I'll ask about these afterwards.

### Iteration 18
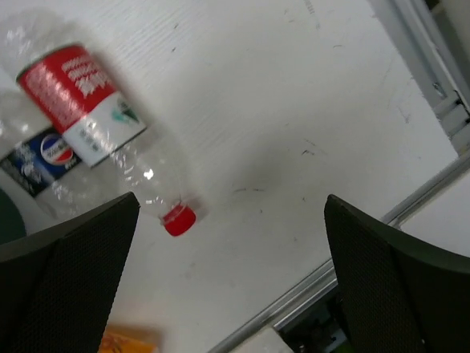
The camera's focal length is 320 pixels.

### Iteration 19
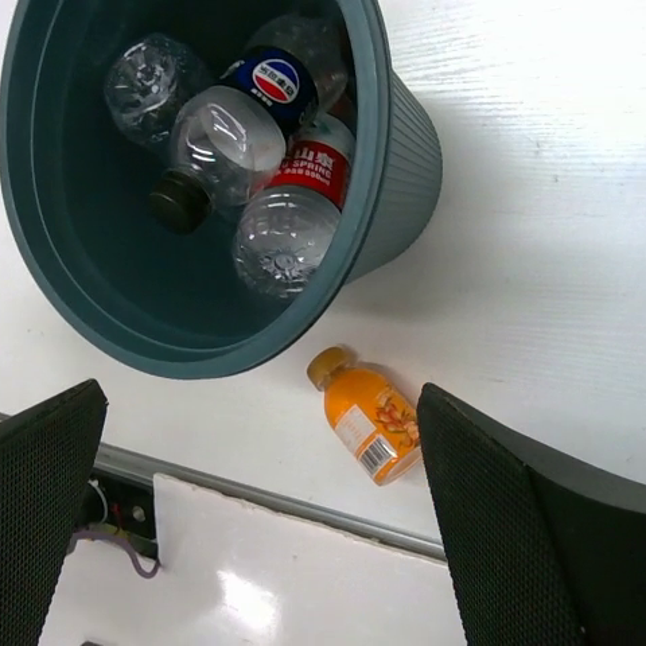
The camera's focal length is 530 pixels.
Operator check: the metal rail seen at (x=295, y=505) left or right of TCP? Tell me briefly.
The metal rail seen at (x=295, y=505)? right.
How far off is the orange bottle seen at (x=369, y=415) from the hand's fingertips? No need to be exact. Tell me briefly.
0.29 metres from the fingertips.
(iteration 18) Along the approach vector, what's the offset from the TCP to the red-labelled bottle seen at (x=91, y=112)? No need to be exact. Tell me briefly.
The red-labelled bottle seen at (x=91, y=112): 0.11 metres.
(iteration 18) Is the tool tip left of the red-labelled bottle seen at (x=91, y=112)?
No.
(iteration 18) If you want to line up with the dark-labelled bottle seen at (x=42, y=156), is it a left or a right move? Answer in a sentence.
The answer is left.
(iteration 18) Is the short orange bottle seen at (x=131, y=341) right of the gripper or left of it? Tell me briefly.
Hmm, left.
